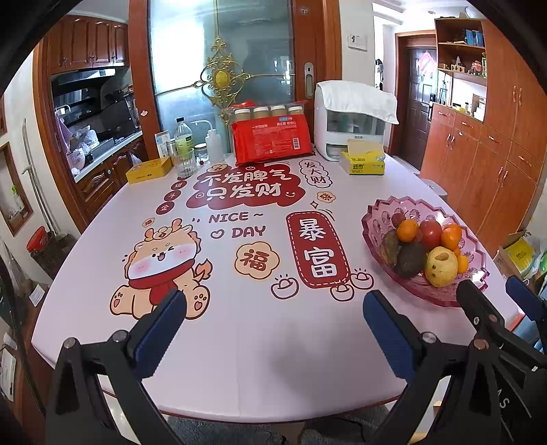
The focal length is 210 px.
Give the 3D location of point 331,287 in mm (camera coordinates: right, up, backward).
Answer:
(95, -89, -322)

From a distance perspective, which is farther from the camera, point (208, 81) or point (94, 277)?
point (208, 81)

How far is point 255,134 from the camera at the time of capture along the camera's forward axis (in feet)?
2.148

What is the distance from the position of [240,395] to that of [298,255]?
0.256 metres

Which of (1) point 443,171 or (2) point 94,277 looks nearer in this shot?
(2) point 94,277

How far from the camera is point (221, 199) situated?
0.542 m

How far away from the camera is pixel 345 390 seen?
0.642ft

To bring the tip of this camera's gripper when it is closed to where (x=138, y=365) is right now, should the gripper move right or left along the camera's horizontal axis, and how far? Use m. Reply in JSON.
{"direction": "left", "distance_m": 0.050}

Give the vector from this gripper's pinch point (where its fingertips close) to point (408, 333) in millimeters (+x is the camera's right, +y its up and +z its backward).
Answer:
(56, -7, 64)

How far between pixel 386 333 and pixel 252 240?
1.145ft

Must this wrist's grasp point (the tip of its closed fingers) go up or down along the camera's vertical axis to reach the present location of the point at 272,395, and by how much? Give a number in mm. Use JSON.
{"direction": "down", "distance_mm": 163}

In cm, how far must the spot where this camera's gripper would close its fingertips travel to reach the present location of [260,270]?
23.0

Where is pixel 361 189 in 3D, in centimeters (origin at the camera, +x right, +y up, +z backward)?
(25.9, 12.5, -56.1)

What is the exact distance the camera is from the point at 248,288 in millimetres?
328

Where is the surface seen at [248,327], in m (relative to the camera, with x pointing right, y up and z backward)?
(-0.033, -0.135, -0.275)

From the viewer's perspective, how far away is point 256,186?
586 mm

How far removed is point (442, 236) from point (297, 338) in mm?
308

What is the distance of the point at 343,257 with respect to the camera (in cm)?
36.9

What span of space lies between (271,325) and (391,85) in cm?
356.3

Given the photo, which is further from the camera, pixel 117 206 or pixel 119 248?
pixel 117 206

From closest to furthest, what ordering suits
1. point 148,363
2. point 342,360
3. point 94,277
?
point 148,363, point 342,360, point 94,277

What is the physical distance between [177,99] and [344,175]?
2.416 ft

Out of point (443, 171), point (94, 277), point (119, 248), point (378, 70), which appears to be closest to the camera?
point (94, 277)

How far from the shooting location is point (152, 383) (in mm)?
198

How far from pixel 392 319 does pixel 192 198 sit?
0.569m

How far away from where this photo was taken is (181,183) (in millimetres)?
643

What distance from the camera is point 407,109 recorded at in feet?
7.698
